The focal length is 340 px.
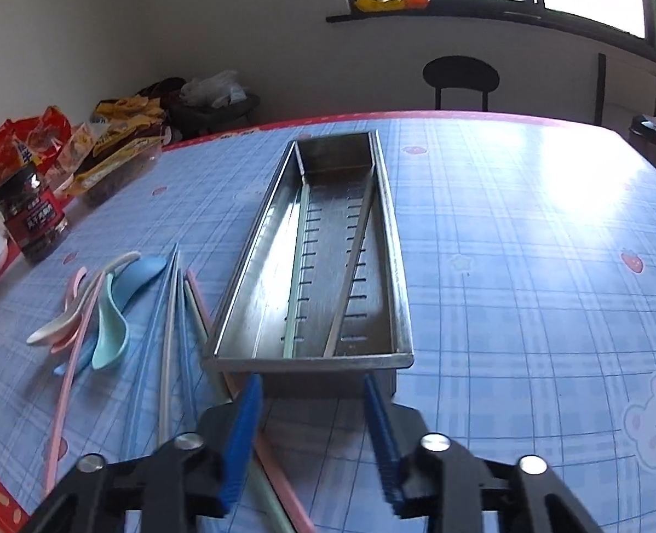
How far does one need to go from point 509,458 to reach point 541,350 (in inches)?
2.69

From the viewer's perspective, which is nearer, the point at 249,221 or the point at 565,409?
the point at 565,409

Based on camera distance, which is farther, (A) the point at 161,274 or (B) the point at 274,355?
(A) the point at 161,274

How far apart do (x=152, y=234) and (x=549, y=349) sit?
380 mm

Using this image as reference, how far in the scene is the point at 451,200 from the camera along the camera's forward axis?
0.29m

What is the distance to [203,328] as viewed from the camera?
214 mm

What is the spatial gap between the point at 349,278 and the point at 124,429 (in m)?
0.18

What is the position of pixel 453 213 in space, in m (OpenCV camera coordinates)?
(0.107, -0.046, 0.274)

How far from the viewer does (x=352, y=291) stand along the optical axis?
223mm

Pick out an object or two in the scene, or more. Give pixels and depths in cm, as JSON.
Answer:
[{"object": "steel tray", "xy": [395, 278], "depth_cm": 16.7}, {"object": "loose chopsticks", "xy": [172, 343], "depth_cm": 21.1}]

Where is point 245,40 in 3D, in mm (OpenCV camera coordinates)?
(-299, -878, 1058)

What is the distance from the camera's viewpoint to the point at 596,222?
0.24 meters

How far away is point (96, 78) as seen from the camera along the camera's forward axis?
2.829 feet

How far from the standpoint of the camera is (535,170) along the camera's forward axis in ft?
1.03

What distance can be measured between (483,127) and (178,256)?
435mm

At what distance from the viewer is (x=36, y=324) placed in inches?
10.23

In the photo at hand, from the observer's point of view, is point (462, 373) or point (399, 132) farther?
point (399, 132)

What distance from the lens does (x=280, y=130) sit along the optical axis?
534mm
